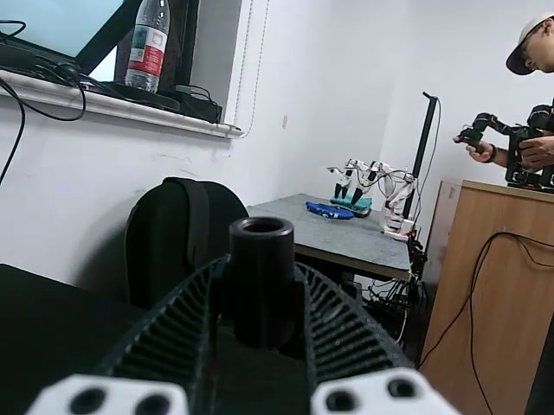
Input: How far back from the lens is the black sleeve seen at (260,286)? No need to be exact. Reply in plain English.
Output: The black sleeve seen at (260,286) lies at roughly 12 cm from the camera.
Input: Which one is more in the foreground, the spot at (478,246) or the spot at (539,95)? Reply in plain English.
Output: Of the spot at (478,246) and the spot at (539,95), nearest the camera position is the spot at (478,246).
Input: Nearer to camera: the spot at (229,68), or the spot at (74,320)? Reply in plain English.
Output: When the spot at (229,68) and the spot at (74,320) are compared by distance to the camera, the closer is the spot at (74,320).
